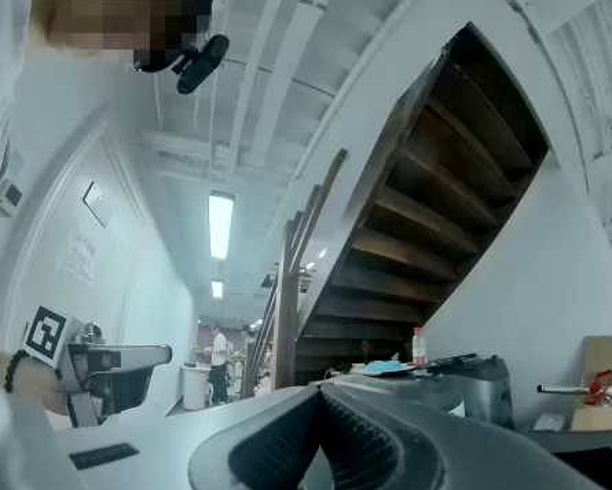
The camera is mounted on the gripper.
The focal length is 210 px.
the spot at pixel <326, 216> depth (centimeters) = 166.1
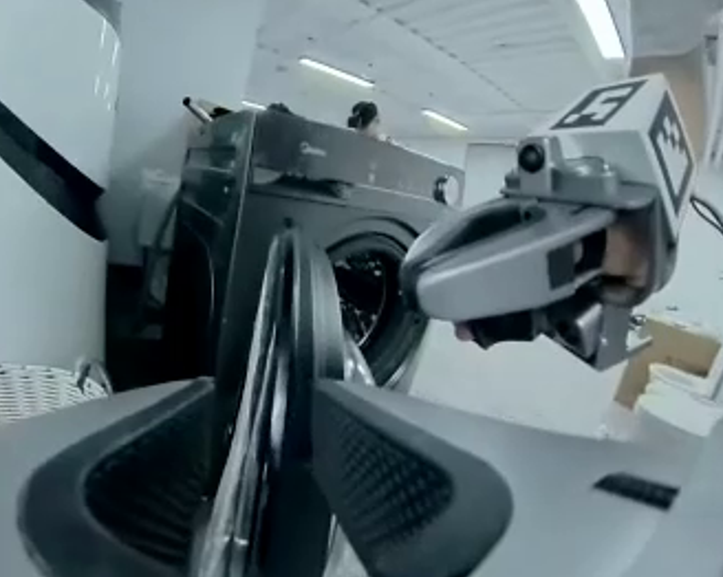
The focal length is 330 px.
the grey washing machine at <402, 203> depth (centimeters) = 68.4
